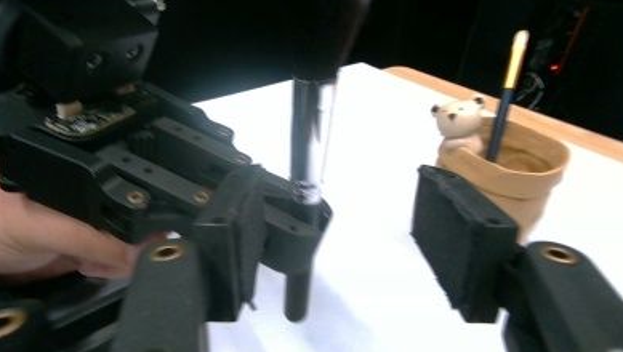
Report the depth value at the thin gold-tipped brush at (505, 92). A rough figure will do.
Approx. 25 cm
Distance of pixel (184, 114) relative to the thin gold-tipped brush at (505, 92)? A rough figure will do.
Approx. 22 cm
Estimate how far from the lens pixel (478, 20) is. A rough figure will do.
Approx. 130 cm
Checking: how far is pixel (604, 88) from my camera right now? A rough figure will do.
Approx. 144 cm
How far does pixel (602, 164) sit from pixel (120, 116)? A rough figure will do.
Approx. 43 cm
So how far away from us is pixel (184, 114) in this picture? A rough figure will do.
Approx. 18 cm
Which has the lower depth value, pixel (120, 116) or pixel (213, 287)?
Pixel (213, 287)
